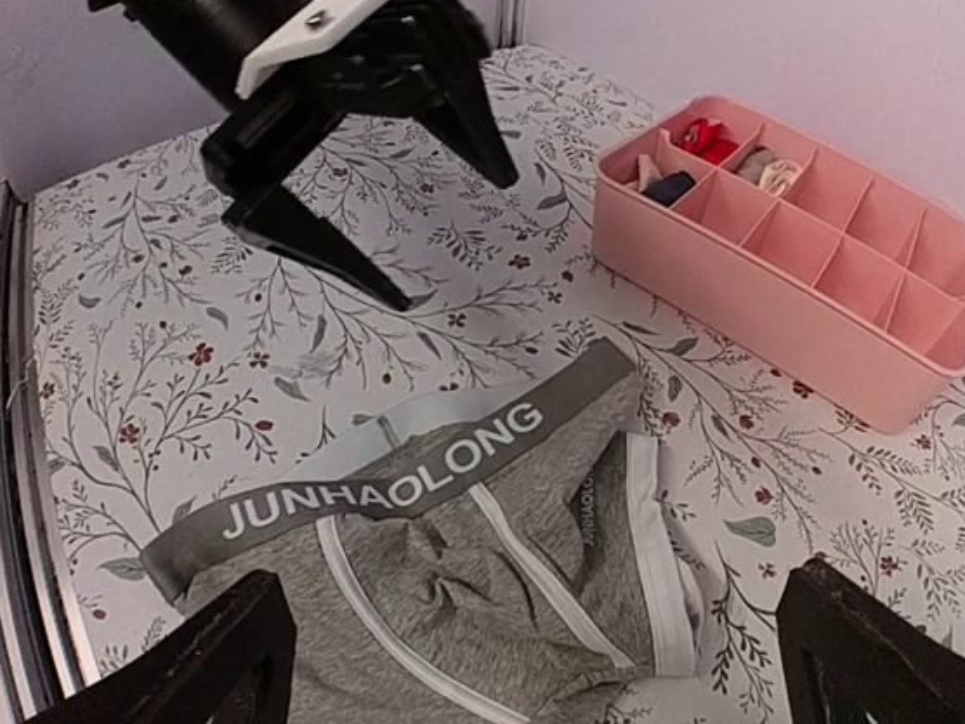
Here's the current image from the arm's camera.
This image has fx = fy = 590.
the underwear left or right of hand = Left
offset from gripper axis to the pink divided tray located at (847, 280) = Right: 25.9 cm; down: 8.0 cm
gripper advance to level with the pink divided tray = 33.5 cm
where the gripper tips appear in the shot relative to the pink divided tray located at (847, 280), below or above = Below
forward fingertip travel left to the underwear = 11.7 cm
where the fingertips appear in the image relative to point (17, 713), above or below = Above
